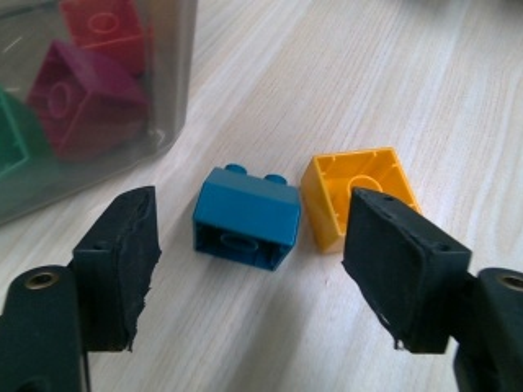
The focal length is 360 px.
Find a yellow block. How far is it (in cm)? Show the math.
Position in the image: (368, 169)
Edge pixels: (307, 212), (403, 171)
Span in pixels = √((403 - 307)² + (212 - 171)²) = 104 px
Actual span ≈ 3.7 cm
Distance = focal length · actual span / span in pixels = 360 · 3.7 / 104 = 12.8 cm
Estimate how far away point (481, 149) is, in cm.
16.4
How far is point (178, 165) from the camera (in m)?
0.151
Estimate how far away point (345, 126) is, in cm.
16.5
